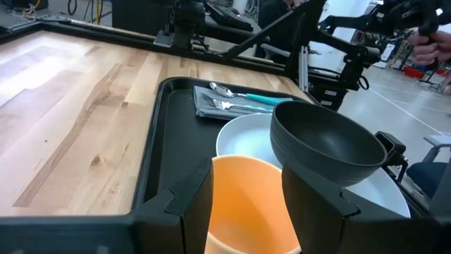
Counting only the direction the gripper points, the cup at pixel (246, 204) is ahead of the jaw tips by 8.2 cm.
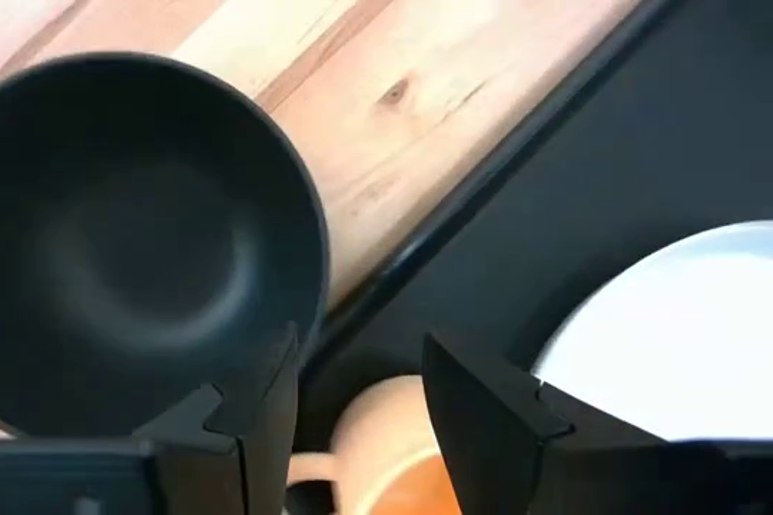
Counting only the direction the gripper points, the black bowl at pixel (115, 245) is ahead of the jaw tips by 11.9 cm.
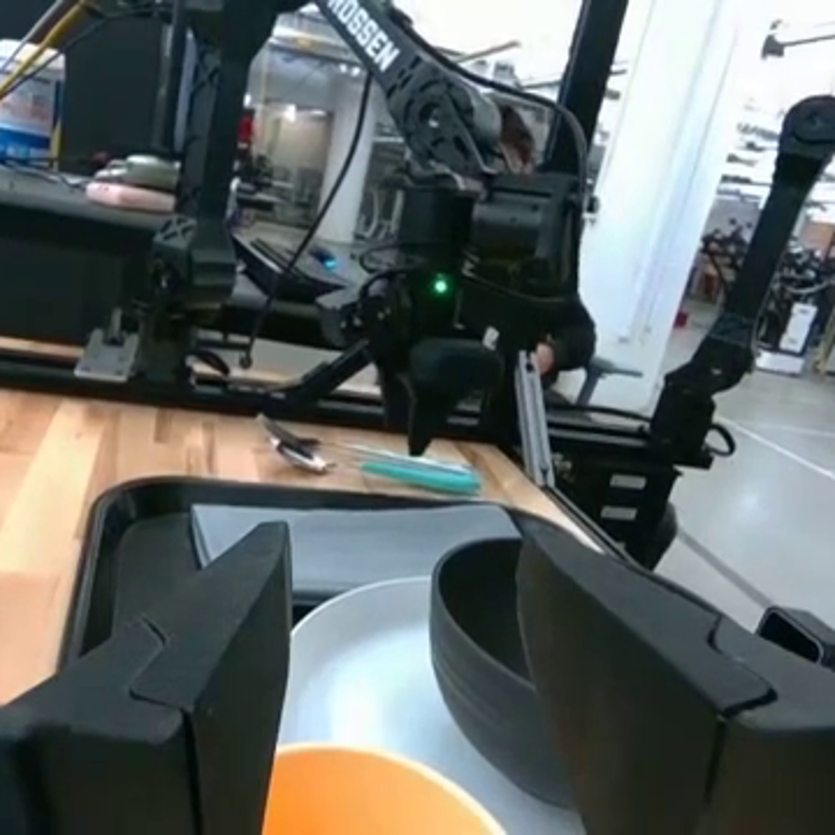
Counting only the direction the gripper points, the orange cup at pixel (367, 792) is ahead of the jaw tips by 7.6 cm.
